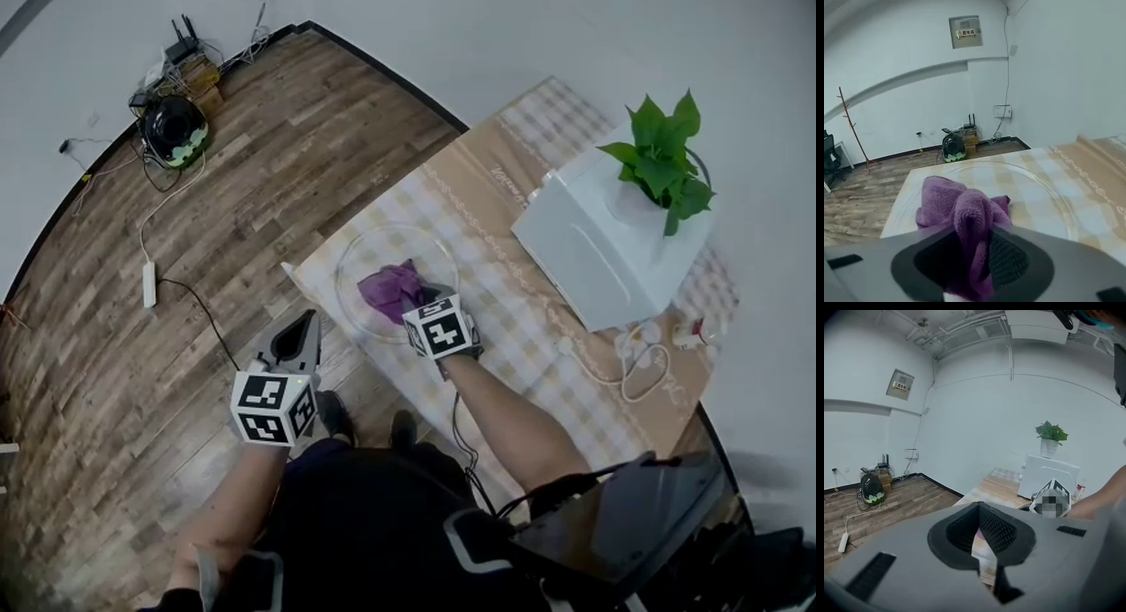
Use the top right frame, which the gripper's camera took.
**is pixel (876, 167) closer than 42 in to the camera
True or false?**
False.

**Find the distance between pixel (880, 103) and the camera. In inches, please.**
71.9 in.

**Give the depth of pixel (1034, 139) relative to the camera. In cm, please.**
162.0 cm.

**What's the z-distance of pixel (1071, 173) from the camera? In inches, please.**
7.9 in.

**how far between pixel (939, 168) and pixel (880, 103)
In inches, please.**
96.7 in.

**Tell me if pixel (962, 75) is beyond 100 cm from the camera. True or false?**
True.

